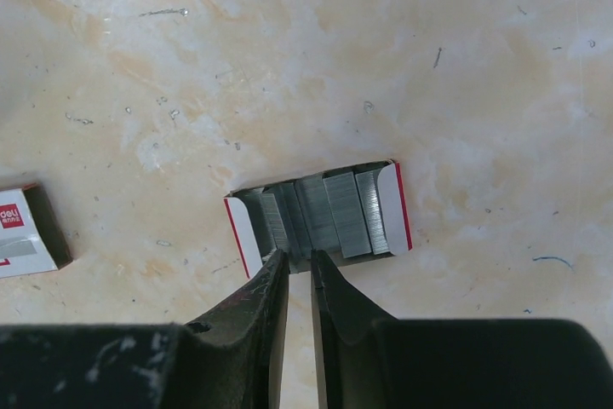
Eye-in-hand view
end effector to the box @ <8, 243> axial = 0.01 meters
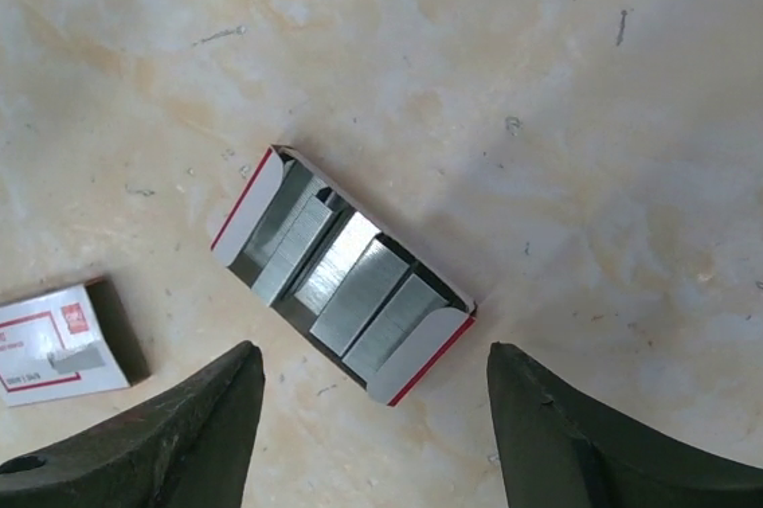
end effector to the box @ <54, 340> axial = 0.03 meters
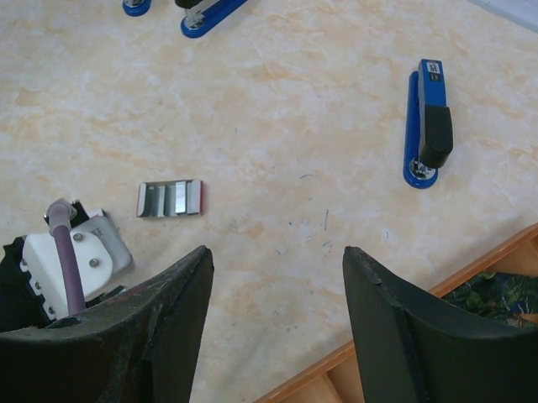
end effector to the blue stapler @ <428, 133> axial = 0.20 meters
